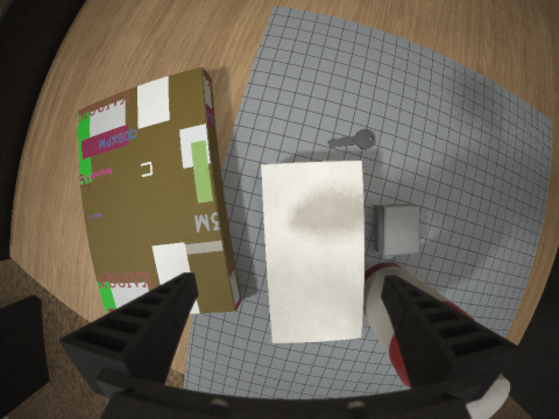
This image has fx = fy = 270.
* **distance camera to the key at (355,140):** 228 mm
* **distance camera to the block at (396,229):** 203 mm
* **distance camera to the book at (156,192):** 216 mm
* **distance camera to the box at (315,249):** 194 mm
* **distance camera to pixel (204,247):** 216 mm
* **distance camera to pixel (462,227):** 229 mm
